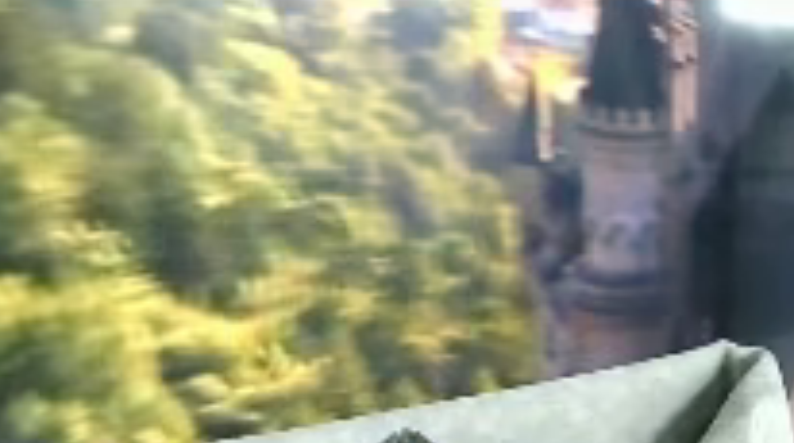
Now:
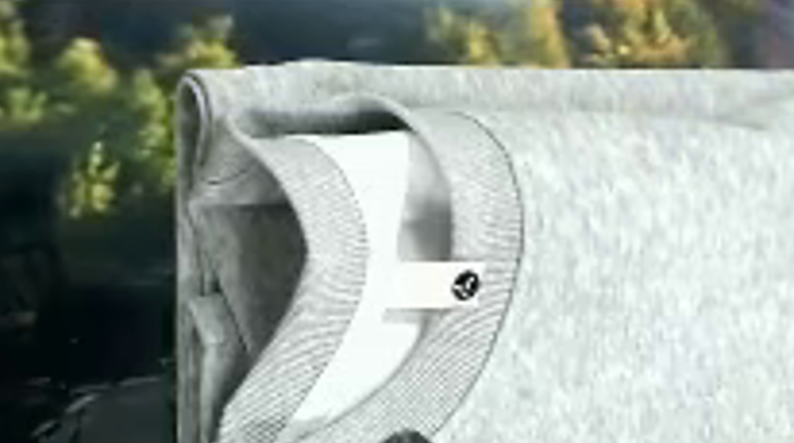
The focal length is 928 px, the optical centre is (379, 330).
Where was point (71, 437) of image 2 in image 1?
out of view
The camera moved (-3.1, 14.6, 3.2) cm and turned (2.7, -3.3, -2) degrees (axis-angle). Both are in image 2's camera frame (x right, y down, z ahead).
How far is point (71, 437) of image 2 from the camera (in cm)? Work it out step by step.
In image 1: out of view, so can't triangulate
Estimated depth ≈ 28.6 cm
